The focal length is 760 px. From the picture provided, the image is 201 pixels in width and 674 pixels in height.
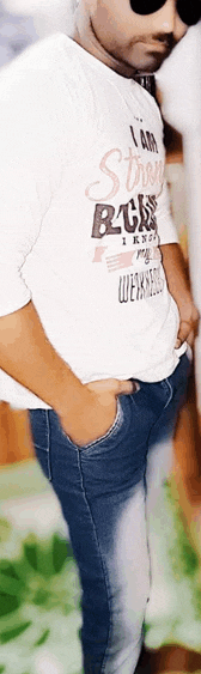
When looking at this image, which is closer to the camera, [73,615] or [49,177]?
[49,177]

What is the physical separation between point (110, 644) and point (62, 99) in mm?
832

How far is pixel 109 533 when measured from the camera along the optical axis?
1138 millimetres

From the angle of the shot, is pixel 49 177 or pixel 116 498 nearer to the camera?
pixel 49 177

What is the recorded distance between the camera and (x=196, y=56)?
1.16 m

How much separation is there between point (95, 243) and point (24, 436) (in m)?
0.33

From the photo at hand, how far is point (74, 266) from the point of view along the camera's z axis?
3.45ft

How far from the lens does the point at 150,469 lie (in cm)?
124

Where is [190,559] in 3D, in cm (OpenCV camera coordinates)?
(16, 38, 132)

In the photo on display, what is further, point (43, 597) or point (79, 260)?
point (43, 597)

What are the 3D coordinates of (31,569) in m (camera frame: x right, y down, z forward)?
(-0.11, 0.38, 1.25)

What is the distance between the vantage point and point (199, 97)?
1180mm

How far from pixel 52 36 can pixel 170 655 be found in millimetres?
1018

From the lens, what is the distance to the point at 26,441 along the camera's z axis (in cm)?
119

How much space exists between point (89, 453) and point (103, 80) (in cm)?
52

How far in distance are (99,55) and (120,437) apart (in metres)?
0.54

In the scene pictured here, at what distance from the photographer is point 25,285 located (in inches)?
39.1

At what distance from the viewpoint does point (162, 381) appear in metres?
1.19

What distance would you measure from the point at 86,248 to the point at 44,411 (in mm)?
246

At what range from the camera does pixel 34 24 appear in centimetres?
105

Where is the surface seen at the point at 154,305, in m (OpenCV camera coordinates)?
(0.08, -0.05, 1.15)
